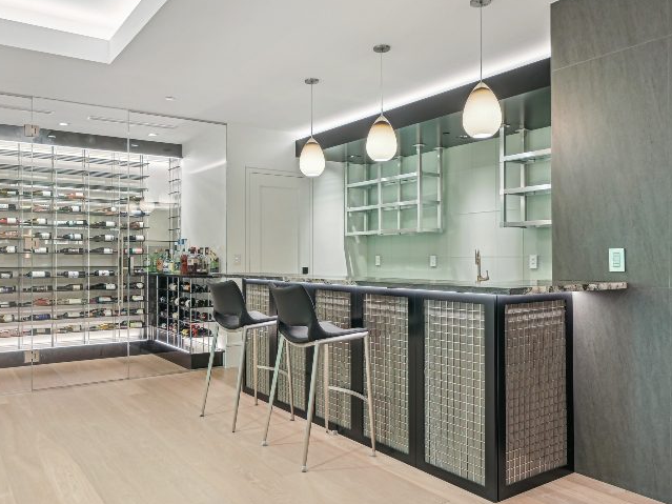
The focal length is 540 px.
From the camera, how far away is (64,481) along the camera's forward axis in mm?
2765

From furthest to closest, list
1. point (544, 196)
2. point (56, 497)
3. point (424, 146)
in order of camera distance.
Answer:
point (424, 146) → point (544, 196) → point (56, 497)

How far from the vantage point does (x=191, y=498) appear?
2615mm

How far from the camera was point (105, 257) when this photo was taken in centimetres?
531

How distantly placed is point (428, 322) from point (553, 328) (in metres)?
0.67

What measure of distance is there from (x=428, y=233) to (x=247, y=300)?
2200 millimetres

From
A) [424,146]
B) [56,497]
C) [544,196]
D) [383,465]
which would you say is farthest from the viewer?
[424,146]

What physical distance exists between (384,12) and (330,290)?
1.83 m

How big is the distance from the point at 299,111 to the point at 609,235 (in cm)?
350

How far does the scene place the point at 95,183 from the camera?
5262 mm

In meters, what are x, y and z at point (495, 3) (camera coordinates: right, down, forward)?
(0.95, -1.48, 3.31)

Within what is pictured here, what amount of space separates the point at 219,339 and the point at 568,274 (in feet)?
12.9

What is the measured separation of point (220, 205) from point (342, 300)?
284 cm

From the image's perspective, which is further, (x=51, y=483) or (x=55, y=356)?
(x=55, y=356)

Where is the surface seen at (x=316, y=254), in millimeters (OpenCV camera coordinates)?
(-259, 28, 6720)

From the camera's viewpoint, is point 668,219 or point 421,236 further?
point 421,236

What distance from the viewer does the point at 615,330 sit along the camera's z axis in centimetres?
297

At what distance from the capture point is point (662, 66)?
2.83 m

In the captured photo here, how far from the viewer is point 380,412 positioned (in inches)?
132

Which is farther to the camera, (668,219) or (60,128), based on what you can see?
(60,128)

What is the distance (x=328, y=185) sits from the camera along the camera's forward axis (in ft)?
22.3

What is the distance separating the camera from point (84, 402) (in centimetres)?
436

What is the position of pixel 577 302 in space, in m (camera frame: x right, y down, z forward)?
(1.34, 0.28, 3.11)
